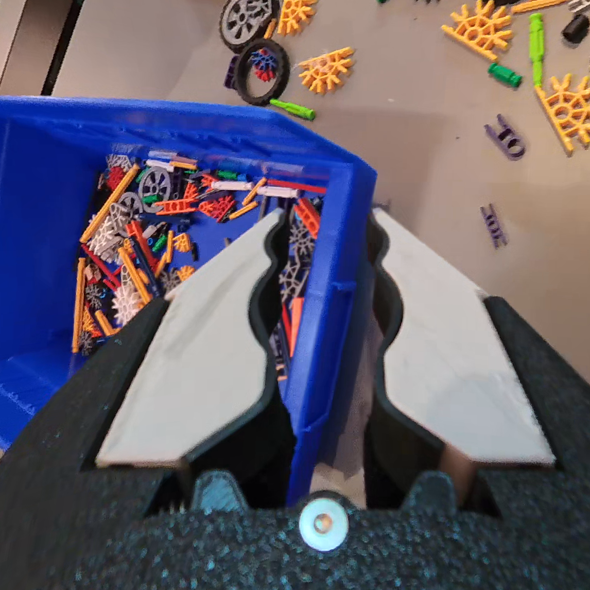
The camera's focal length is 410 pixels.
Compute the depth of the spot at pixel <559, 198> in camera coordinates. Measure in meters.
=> 0.189 m
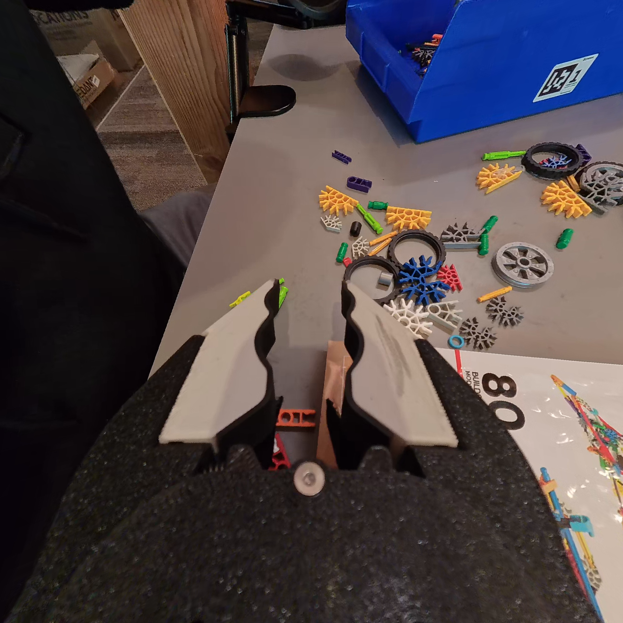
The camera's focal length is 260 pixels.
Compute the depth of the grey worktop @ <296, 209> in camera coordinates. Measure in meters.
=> 0.250 m
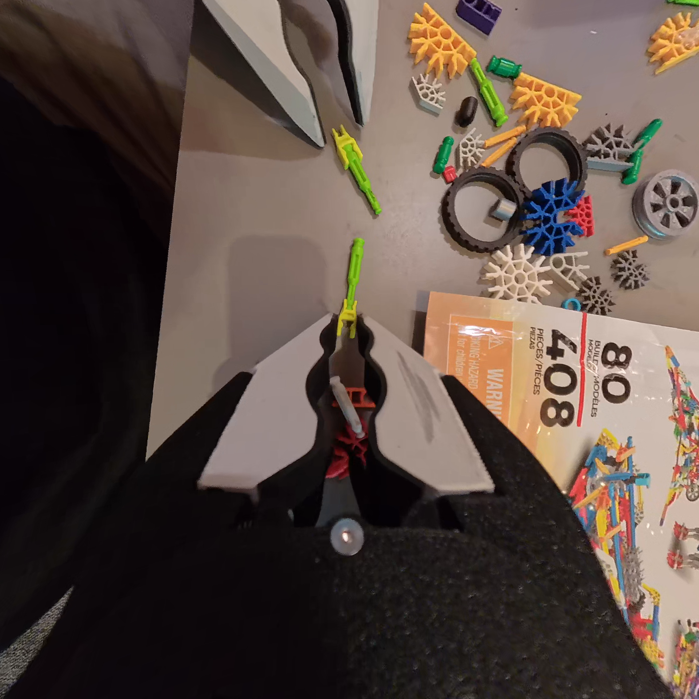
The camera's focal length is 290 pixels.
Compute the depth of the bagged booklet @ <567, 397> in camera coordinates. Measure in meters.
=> 0.147 m
